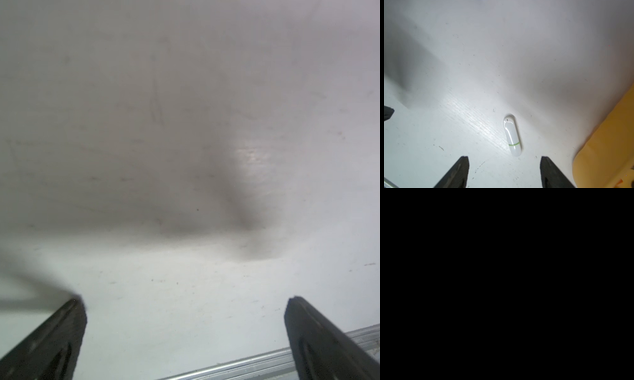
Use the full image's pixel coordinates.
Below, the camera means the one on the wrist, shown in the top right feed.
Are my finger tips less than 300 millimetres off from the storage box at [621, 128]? yes
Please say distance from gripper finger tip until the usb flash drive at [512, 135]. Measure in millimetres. about 73 millimetres
